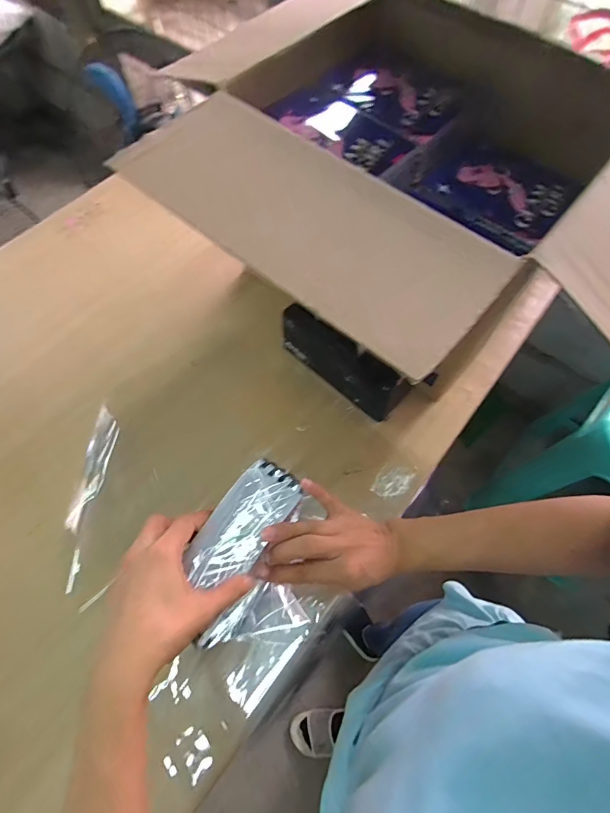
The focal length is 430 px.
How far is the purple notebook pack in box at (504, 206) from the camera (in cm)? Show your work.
Edge pixels: (429, 170), (546, 234)
Physical size ≈ 18.5 cm
Apparent size = sqrt((546 - 429)^2 + (234 - 170)^2) = 133 px
Depth = focal length * physical size / apparent size = 430 * 18.5 / 133 = 59.8 cm
